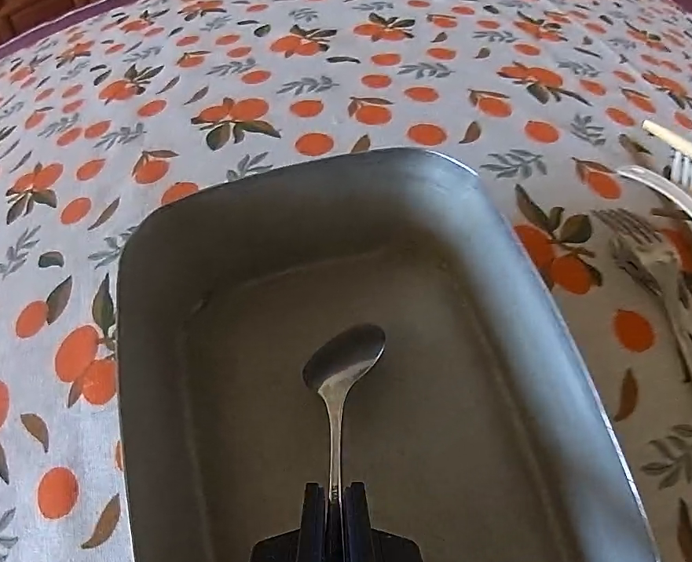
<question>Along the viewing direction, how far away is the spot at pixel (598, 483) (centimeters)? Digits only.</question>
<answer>11.0</answer>
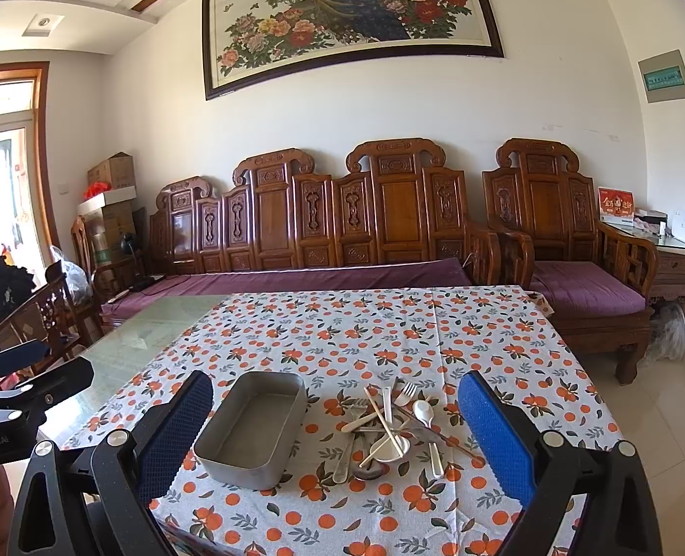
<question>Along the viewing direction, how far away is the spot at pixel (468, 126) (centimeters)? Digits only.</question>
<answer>136.8</answer>
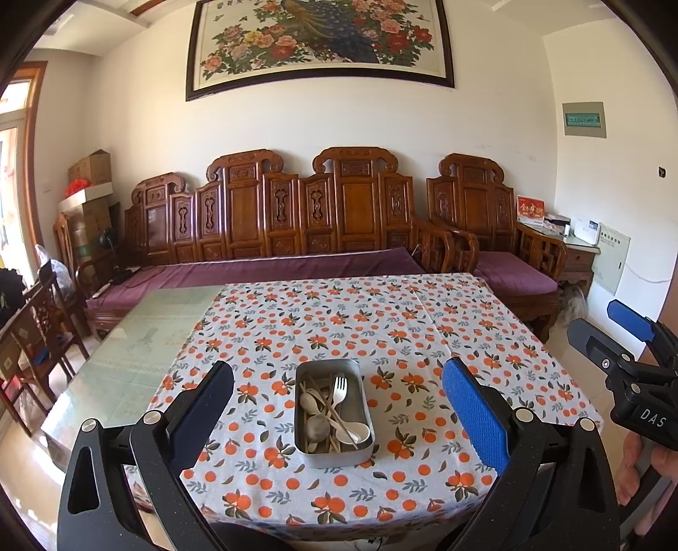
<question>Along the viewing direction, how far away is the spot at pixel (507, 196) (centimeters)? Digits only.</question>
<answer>148.7</answer>
